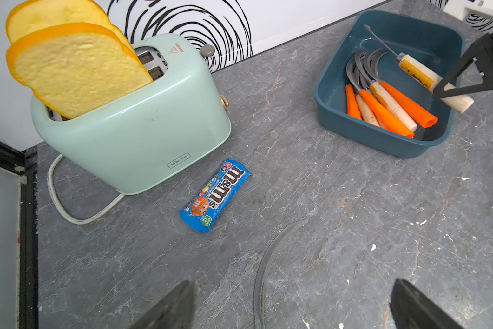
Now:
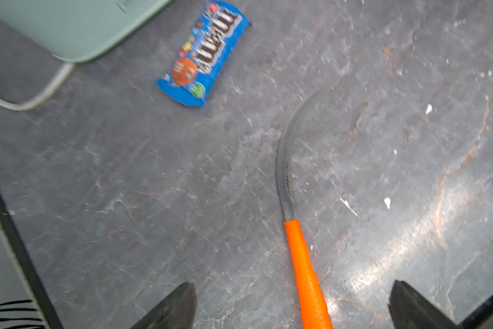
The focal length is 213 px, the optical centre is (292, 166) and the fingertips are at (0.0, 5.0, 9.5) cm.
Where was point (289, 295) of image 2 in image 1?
out of view
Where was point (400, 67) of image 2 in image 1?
[352, 213]
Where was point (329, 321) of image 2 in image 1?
out of view
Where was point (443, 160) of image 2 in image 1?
[385, 292]
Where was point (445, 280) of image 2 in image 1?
out of view
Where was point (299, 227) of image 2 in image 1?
out of view
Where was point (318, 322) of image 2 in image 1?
out of view
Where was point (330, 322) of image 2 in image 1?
out of view
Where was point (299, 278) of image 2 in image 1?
out of view
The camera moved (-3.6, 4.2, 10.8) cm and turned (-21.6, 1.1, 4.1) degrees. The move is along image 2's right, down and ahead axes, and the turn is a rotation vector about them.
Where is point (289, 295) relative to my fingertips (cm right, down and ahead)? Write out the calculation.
Match in image 1: out of view, so can't triangulate
Depth ≈ 23.0 cm
Right of the camera ≈ -0.3 cm
Down from the camera ≈ 13.0 cm
Offset = (right, down, depth) − fingertips = (-0.3, 13.0, 23.0) − (0.0, 5.0, 9.5) = (-0.3, 8.0, 13.5) cm
Would closing now pinch that exact spot? no
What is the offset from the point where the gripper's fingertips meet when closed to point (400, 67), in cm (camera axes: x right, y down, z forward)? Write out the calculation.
Match in image 1: (352, 213)
Lens distortion: small, but non-square pixels can throw off triangulation
Depth ≈ 26.1 cm
Right of the camera ≈ 13.3 cm
Down from the camera ≈ -11.4 cm
Offset = (right, down, depth) − fingertips = (13.3, -11.4, 26.1) − (0.0, 5.0, 9.5) = (13.3, -16.4, 16.6) cm
Would closing now pinch that exact spot? no
